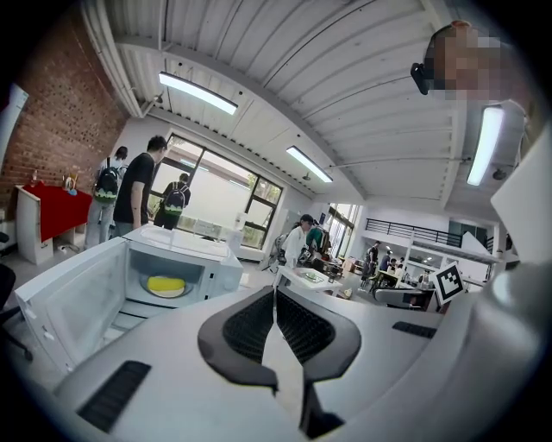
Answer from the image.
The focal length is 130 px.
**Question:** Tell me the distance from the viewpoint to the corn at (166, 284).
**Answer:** 0.41m

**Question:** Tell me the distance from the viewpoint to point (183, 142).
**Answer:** 2.65m

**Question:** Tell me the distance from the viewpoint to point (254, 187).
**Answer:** 3.85m

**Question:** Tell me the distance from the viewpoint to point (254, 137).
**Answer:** 2.58m

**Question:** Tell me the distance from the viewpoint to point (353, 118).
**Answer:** 1.32m

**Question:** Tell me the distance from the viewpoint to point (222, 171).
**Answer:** 3.34m

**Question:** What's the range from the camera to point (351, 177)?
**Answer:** 2.57m

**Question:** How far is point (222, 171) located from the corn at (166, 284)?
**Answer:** 3.52m

